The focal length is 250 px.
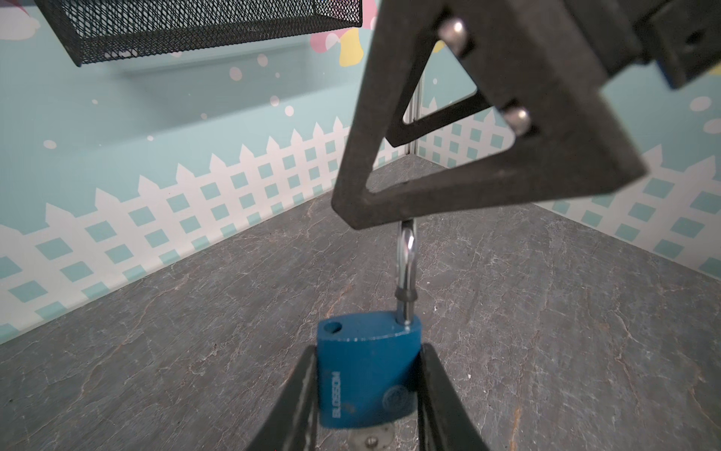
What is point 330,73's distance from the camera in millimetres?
597

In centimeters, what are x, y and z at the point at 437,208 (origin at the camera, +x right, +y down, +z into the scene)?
(2.2, -0.3, 7.8)

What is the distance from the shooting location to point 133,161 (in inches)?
17.08

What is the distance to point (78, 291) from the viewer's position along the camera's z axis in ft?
1.495

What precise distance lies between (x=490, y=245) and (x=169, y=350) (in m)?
0.560

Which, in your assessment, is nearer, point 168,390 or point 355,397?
point 355,397

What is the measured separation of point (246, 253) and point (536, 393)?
50.9 cm

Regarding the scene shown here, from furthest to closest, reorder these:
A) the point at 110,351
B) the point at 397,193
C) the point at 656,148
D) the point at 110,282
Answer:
the point at 110,282, the point at 656,148, the point at 110,351, the point at 397,193

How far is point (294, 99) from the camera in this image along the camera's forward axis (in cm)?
56.7

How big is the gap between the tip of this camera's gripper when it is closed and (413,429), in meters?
0.258

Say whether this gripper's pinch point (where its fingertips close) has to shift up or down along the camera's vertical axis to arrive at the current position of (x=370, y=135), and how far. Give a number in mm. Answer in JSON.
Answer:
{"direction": "up", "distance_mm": 73}

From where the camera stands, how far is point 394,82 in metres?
0.061

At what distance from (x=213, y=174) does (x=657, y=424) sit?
0.739 m

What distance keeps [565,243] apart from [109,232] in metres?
0.844

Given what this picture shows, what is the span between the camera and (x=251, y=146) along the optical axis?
1.801 feet

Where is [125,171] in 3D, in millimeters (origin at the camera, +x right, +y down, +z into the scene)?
(-413, -74, 433)

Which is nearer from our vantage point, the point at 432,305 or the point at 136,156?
the point at 432,305

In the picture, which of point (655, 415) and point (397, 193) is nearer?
point (397, 193)

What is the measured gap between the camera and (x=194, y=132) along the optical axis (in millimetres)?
475

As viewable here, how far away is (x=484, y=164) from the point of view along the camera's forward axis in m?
0.071

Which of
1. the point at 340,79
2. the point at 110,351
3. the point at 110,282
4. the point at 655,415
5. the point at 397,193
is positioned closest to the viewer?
the point at 397,193

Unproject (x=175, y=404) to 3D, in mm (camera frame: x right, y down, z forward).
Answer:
(-235, 216, 312)

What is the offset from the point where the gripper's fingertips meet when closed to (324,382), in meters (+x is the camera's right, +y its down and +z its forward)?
(-0.013, 0.001, -0.009)

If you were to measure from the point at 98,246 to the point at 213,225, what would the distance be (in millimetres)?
180

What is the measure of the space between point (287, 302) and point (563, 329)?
0.415 m

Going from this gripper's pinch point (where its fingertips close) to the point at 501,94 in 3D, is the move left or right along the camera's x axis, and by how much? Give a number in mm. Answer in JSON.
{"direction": "right", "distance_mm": 30}

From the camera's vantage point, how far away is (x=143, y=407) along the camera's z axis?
1.022 feet
